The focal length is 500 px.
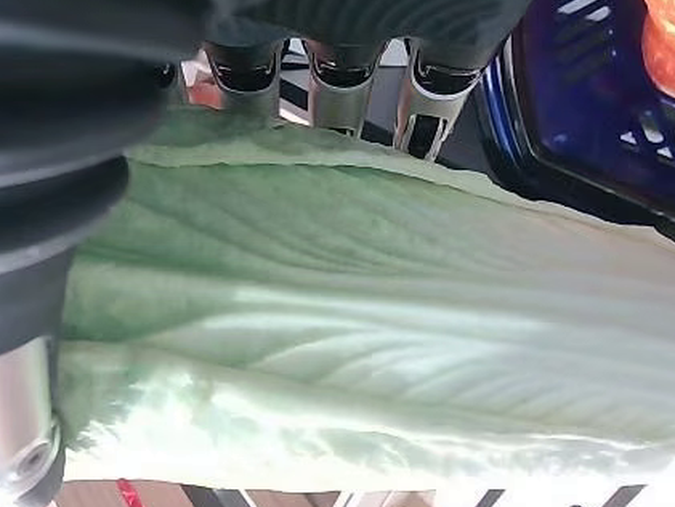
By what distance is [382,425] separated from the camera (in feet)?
0.334

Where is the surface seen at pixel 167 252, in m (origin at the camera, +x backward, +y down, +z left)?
(-0.099, 0.000, 0.034)

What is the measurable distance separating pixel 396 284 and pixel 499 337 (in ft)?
0.086

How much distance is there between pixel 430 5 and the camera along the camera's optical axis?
0.091 meters

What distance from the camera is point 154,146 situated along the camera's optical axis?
105 millimetres

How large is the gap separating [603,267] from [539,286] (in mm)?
23

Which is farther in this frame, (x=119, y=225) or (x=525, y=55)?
(x=525, y=55)

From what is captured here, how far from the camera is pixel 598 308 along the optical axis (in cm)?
12.6

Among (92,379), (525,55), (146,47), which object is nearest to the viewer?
(146,47)

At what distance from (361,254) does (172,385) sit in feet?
0.156

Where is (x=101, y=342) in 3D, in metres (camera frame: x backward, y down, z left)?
(-0.087, 0.016, 0.042)

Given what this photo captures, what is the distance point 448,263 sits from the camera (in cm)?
11.6

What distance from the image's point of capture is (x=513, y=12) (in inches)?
3.91

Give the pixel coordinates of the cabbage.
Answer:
(451, 344)

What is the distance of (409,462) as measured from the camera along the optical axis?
0.362 feet

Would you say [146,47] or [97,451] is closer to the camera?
[146,47]

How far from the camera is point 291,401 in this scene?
96mm

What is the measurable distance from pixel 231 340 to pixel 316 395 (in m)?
0.020
